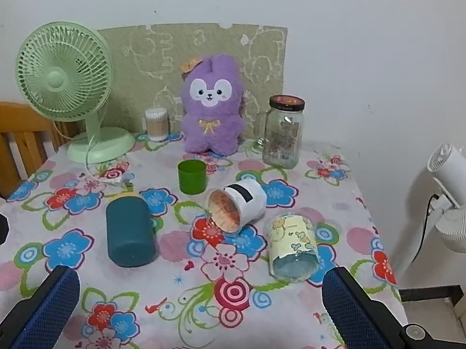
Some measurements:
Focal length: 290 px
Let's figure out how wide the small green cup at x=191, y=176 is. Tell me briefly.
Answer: About 51mm across.
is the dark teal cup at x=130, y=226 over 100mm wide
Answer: no
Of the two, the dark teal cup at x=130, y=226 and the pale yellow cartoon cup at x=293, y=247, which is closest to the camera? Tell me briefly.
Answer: Looks like the pale yellow cartoon cup.
